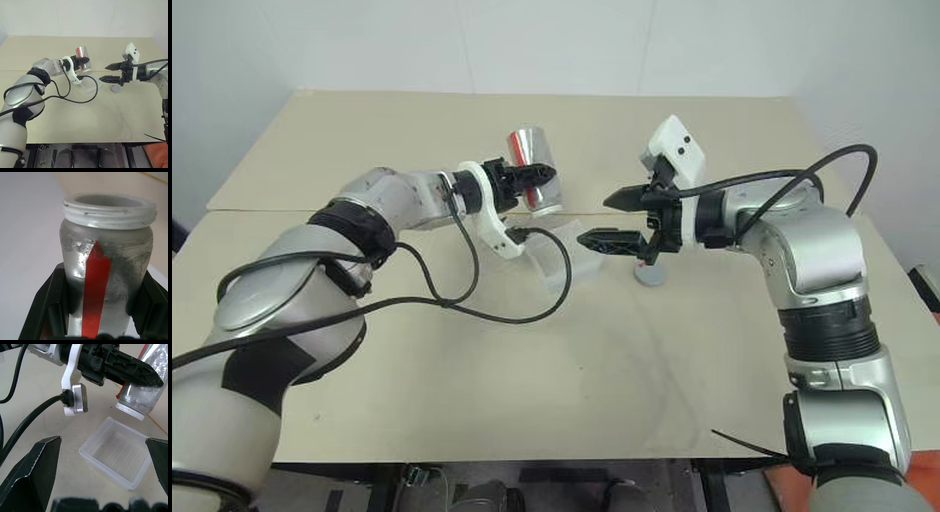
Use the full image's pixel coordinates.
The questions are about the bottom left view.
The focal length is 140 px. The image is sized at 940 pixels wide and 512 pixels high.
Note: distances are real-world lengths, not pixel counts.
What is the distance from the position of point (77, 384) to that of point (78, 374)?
0.71 inches

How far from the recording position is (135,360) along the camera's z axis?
0.149 m

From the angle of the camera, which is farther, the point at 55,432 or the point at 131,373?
the point at 55,432

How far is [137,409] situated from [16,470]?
15.5 centimetres

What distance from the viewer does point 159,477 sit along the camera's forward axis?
0.084 m

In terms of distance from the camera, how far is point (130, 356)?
15.1 cm

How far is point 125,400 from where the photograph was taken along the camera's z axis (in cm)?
17.6

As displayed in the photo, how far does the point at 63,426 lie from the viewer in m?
0.320

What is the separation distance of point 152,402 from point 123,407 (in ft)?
0.119

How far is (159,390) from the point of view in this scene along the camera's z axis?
0.530 feet

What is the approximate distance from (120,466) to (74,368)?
0.188 m

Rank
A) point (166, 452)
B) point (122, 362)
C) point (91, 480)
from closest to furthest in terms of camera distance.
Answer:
point (166, 452) < point (122, 362) < point (91, 480)

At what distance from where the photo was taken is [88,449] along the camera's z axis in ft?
0.913

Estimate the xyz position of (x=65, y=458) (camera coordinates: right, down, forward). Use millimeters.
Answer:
(-35, 60, 272)

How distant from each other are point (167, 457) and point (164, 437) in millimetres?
252

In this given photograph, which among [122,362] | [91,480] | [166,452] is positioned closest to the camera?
[166,452]

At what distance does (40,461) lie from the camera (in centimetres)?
6.8

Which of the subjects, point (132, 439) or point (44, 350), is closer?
point (44, 350)

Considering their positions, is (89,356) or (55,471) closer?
(55,471)

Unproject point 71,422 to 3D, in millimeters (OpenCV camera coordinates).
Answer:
(-28, -12, 327)

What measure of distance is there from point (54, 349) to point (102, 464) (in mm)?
201

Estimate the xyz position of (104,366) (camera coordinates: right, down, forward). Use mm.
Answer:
(25, -72, 162)

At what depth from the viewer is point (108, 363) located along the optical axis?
0.155 metres
